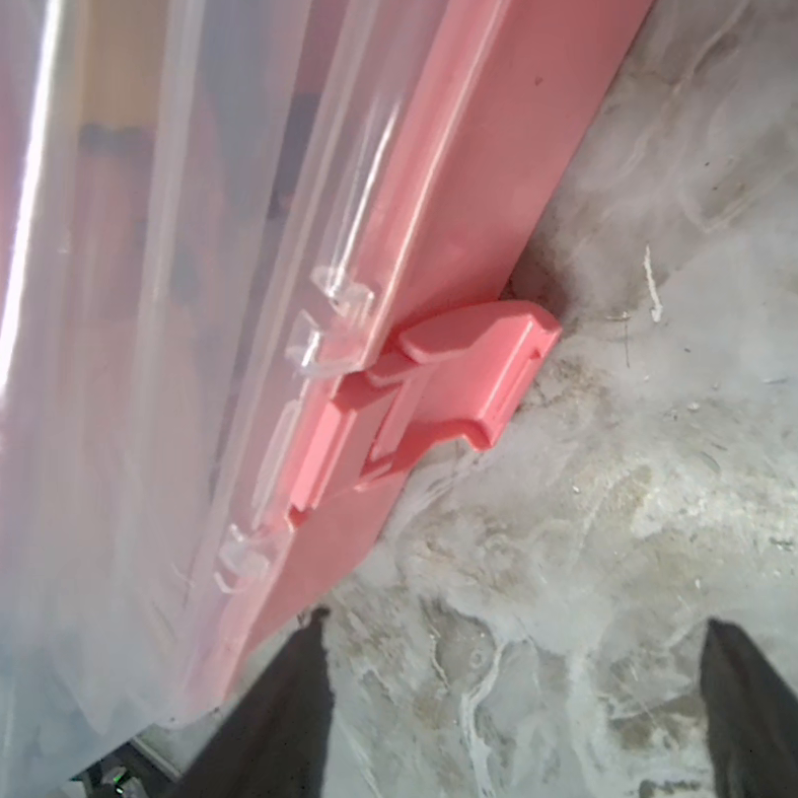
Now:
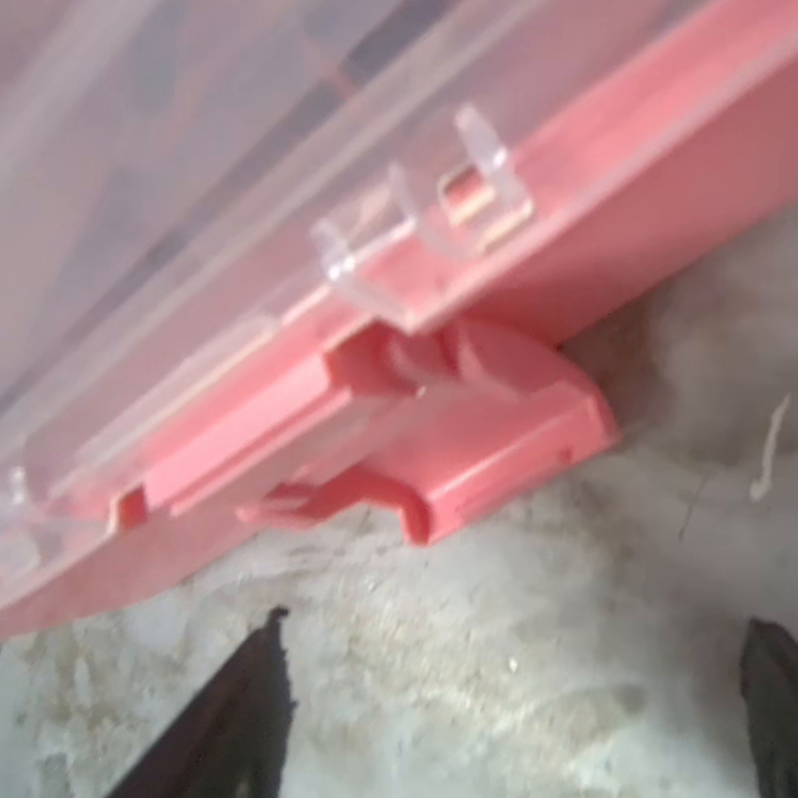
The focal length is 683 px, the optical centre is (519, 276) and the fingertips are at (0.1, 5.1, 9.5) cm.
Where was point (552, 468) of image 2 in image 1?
[533, 365]
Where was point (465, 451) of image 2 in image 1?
[483, 379]
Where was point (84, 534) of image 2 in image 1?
[282, 539]
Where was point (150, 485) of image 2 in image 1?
[295, 500]
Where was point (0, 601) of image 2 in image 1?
[265, 590]
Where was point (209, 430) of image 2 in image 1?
[305, 460]
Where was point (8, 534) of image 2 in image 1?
[247, 557]
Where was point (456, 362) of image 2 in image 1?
[412, 358]
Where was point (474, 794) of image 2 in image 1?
[590, 571]
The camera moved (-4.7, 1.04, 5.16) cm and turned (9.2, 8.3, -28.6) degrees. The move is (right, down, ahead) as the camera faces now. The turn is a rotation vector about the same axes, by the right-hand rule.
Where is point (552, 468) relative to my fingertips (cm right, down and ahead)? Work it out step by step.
In image 1: (533, 365)
Lens distortion: small
Corrected for the turn = (533, 365) rotated by (-9.2, -8.3, 28.6) degrees = (362, 448)
Disparity in x = 362 - 552 = -190 px
Pixels from centre = 362 - 519 = -157 px
Depth = (focal length * move right - pixels from centre * move ahead) / disparity = (683 * (-4.7) - (-157) * 5.16) / (-190) = (-3210.1 - (-810.12)) / (-190) = -2399.98 / (-190) = 12.6 cm
Right of the camera: about 0.6 cm
Down from the camera: about 3.3 cm
Offset = (right, down, depth) - fingertips = (0.6, 3.3, 12.6) - (0.1, 5.1, 9.5) = (0.5, -1.8, 3.1) cm
Would the fingertips close on that exact spot? no
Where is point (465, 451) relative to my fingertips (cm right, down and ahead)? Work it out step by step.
In image 1: (483, 379)
Lens distortion: small
Corrected for the turn = (483, 379) rotated by (-9.2, -8.3, 28.6) degrees = (307, 437)
Disparity in x = 307 - 465 = -158 px
Pixels from centre = 307 - 519 = -212 px
Depth = (focal length * move right - pixels from centre * move ahead) / disparity = (683 * (-4.7) - (-212) * 5.16) / (-158) = (-3210.1 - (-1093.92)) / (-158) = -2116.18 / (-158) = 13.4 cm
Right of the camera: about -1.1 cm
Down from the camera: about 3.2 cm
Offset = (right, down, depth) - fingertips = (-1.1, 3.2, 13.4) - (0.1, 5.1, 9.5) = (-1.2, -1.9, 3.9) cm
Would the fingertips close on that exact spot? no
